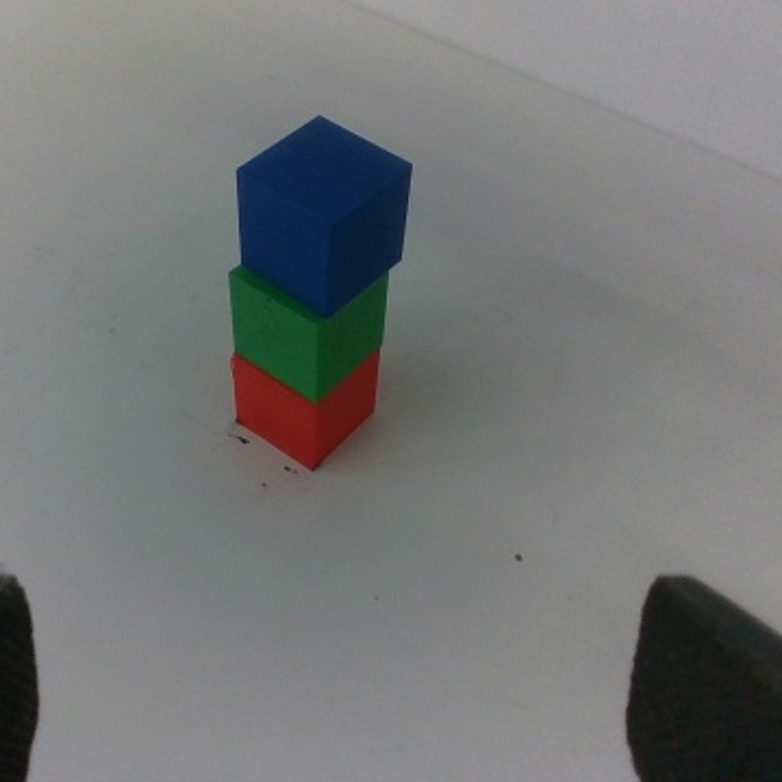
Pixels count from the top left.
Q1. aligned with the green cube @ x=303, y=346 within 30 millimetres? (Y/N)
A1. N.

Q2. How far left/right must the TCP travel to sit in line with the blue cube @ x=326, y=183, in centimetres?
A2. 1.1 centimetres to the right.

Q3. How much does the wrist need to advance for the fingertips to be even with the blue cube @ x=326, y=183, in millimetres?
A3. 277 millimetres.

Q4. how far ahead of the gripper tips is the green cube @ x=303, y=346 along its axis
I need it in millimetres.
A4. 291 millimetres.

